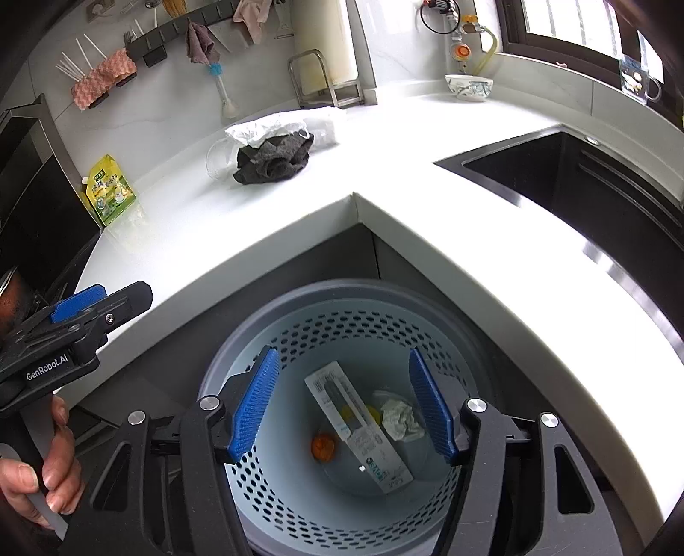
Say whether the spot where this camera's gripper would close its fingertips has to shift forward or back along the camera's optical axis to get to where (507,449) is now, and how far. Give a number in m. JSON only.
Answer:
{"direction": "back", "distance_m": 0.069}

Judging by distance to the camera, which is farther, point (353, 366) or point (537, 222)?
point (353, 366)

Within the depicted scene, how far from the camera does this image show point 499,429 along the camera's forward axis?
0.199 feet

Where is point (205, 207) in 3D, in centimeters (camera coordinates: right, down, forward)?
(-18.3, -11.2, 30.1)

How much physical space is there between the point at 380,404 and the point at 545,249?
331 millimetres

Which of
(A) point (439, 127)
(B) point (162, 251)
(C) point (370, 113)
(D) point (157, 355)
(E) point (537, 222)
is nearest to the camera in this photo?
(E) point (537, 222)

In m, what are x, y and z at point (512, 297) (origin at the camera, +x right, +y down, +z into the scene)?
(0.098, 0.003, 0.130)

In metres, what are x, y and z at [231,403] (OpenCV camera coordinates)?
(-0.038, 0.038, 0.077)

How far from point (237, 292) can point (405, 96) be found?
0.583 meters

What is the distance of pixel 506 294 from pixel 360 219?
161mm

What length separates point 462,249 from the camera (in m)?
0.161

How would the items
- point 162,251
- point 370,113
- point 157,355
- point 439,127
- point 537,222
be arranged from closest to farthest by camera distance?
point 537,222, point 157,355, point 162,251, point 439,127, point 370,113

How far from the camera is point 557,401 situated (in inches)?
4.26

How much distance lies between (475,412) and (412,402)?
315 mm

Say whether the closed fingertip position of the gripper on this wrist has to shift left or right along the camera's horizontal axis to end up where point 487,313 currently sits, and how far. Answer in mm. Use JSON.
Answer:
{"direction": "right", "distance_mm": 89}

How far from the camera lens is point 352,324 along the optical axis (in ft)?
0.966

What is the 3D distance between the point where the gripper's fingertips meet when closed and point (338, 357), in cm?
21.4

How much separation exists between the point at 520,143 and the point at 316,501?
0.547 metres

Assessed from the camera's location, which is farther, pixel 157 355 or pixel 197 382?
pixel 197 382

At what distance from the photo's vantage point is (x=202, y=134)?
546mm

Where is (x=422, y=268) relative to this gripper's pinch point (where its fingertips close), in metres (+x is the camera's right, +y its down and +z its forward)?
(0.060, -0.054, 0.070)

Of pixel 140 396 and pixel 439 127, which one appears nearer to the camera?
pixel 140 396

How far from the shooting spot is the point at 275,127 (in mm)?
264

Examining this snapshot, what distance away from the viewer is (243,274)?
0.756 ft

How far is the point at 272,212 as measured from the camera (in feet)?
0.796

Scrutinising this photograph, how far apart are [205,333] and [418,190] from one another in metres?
0.253

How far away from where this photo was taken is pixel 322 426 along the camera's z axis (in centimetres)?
39.9
